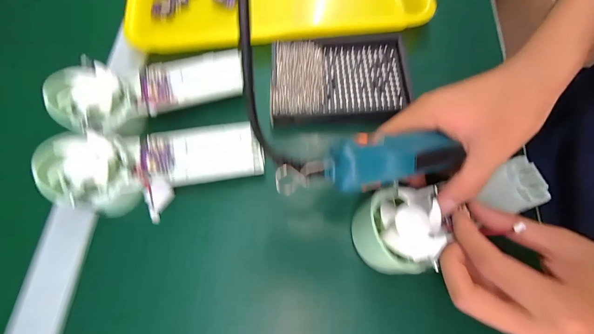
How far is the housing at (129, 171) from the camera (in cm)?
25.1
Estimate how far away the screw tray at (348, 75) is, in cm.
29.1
